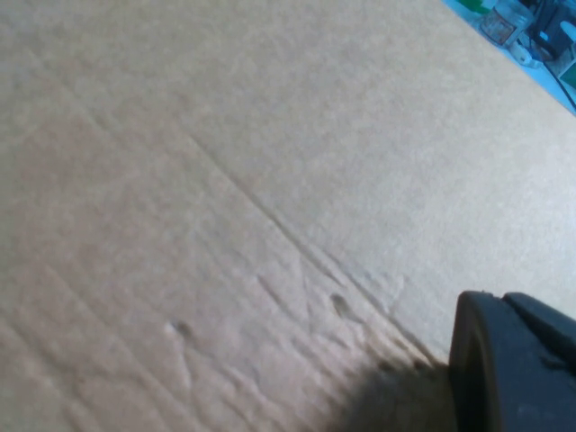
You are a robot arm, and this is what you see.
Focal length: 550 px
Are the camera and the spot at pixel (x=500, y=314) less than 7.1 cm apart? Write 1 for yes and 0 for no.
0
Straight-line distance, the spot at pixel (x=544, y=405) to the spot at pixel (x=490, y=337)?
1.9 cm.
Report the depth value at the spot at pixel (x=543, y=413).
7.4 cm.
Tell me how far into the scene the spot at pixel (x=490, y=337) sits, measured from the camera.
9.4 cm.
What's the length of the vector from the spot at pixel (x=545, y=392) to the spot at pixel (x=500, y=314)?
2.6 cm.
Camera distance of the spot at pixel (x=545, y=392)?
7.9 cm.
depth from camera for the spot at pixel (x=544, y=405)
7.6 cm.
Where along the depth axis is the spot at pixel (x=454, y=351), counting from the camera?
11.5 cm.
